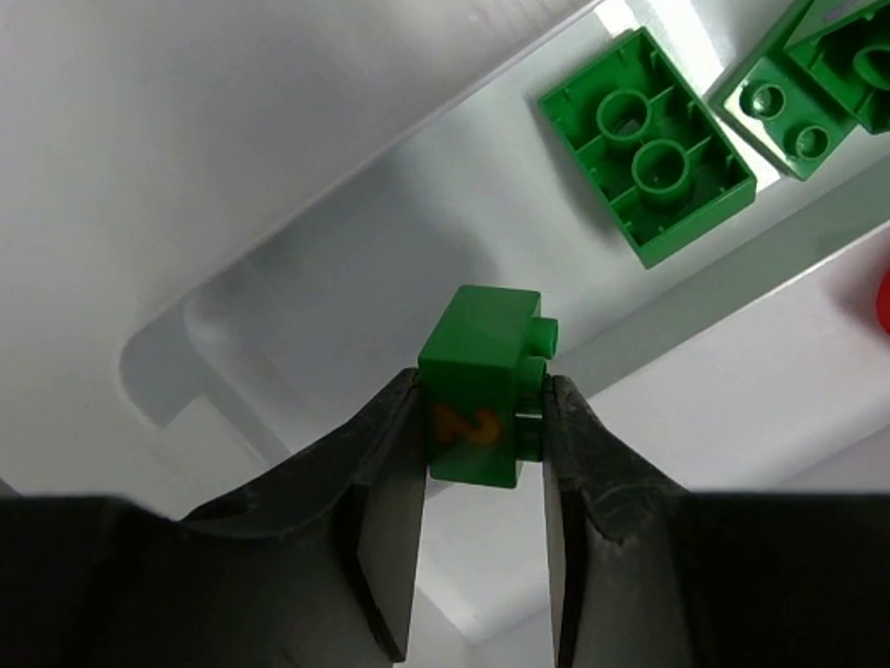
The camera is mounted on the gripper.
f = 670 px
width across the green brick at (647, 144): 3.2 centimeters
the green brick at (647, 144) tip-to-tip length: 5.1 centimeters
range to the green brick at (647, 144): 16.0 centimeters
